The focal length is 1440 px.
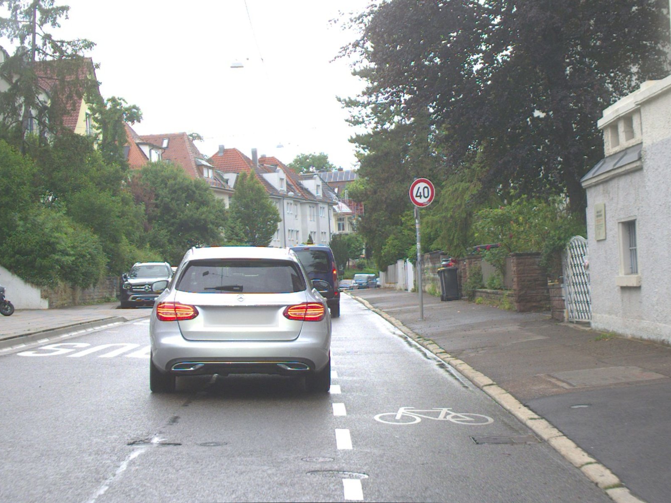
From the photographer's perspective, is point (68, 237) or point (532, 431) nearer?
point (532, 431)

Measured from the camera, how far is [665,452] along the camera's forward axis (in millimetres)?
9447

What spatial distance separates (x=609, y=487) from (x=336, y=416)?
4.23 m

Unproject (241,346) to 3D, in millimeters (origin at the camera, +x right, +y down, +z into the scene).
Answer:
(-847, 844, 12902)

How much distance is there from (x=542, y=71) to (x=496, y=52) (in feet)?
4.68

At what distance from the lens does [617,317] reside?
1990 cm

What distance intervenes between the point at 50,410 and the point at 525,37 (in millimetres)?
12374

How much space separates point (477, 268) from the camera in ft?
130

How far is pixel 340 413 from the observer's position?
12.5m

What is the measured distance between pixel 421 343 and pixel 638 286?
5.08 meters

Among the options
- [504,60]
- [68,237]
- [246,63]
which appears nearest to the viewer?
[504,60]

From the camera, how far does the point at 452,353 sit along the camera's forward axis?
2005 cm

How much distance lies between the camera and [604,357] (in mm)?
16304

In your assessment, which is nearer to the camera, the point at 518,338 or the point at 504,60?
the point at 518,338

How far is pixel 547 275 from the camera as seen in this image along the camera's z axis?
29.2 m

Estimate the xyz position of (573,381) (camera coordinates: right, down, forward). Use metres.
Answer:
(2.25, 1.22, 13.67)

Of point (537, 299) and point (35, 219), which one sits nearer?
point (537, 299)

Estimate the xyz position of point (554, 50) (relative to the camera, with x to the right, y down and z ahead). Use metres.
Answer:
(3.37, -3.08, 22.17)

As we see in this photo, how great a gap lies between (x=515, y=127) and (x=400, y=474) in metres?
14.3

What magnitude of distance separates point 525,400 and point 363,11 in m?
11.5

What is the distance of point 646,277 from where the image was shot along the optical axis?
1784 cm

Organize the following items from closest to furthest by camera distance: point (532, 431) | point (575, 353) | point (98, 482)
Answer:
1. point (98, 482)
2. point (532, 431)
3. point (575, 353)

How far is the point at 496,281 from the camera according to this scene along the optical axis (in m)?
36.6
